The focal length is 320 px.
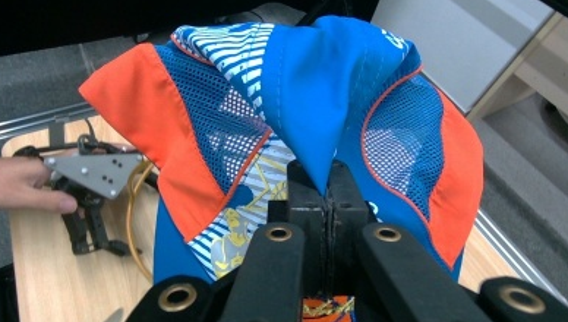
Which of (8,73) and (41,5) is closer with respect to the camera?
(41,5)

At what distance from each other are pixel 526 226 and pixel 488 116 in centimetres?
60.0

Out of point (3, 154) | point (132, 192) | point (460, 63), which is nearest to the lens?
point (132, 192)

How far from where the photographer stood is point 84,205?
366 millimetres

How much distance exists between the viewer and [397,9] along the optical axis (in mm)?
1569

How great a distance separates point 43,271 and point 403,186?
0.45m

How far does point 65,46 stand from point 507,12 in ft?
5.89

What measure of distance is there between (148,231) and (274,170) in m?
0.36

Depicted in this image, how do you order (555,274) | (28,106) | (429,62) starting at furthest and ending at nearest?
(429,62) > (28,106) > (555,274)

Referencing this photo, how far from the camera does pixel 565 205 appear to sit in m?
1.31

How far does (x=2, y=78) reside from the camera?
4.375 ft

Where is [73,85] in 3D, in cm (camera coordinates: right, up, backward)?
(-89.8, 32.2, -136.2)

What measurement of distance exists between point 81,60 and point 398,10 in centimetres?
152.1

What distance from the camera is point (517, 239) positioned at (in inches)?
47.22

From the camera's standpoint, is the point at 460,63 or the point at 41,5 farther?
the point at 460,63

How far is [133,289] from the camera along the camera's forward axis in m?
0.39

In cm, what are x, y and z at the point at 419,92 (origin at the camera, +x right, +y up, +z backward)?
(5.6, 2.8, -13.2)

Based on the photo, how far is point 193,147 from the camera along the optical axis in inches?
5.16

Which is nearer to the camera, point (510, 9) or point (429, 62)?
point (510, 9)

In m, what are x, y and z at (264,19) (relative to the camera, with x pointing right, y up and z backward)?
(-0.112, 0.799, -1.799)

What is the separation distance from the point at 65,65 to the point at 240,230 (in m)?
1.68

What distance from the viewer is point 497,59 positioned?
1259 mm

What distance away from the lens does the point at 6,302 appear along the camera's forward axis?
452mm
